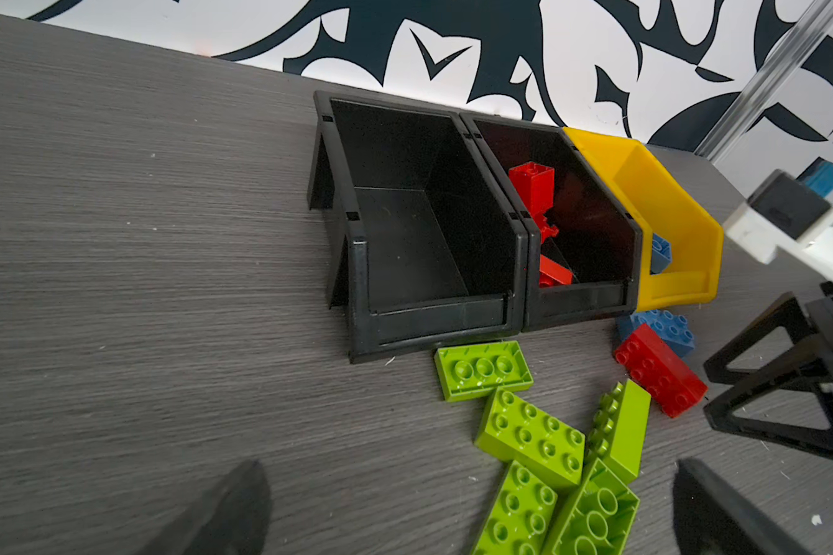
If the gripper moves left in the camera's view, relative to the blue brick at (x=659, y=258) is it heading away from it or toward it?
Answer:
Away from it
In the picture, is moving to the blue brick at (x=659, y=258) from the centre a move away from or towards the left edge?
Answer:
Away from
